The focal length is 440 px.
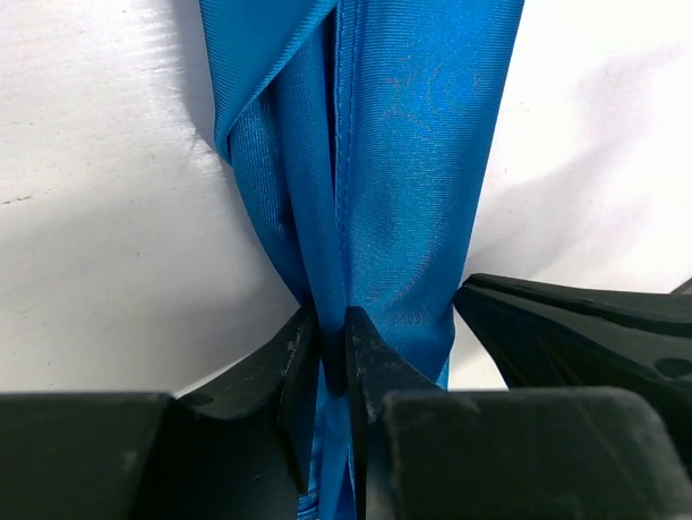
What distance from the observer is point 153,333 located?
4.85 inches

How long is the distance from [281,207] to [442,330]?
97 millimetres

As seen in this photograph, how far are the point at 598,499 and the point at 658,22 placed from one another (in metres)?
0.23

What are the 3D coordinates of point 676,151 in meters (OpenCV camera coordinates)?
(0.195, -0.064, 0.258)

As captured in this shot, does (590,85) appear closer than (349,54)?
No

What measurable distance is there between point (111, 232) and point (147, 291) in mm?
19

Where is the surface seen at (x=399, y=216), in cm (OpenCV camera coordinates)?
(1.7, -1.4, 14.3)

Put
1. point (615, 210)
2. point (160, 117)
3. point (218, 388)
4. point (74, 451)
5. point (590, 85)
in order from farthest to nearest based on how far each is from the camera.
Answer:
point (615, 210)
point (590, 85)
point (160, 117)
point (218, 388)
point (74, 451)

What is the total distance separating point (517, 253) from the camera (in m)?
0.21

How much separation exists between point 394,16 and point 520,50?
63 mm

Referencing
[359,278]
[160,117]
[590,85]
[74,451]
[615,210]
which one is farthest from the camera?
[615,210]

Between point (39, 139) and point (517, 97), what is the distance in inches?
5.79

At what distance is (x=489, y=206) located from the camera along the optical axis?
18.2 centimetres

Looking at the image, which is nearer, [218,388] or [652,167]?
[218,388]

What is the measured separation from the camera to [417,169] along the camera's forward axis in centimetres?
13.9

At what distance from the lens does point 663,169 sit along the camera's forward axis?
259mm

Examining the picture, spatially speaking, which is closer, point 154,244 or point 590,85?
point 154,244

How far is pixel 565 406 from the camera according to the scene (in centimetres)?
3.3

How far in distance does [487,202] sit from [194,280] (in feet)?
0.39

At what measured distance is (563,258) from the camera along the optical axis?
24.0 cm

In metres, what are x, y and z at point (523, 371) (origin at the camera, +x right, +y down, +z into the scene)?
(0.067, 0.042, 0.164)

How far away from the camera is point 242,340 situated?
14.2cm

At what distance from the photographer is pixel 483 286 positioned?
17.2 centimetres
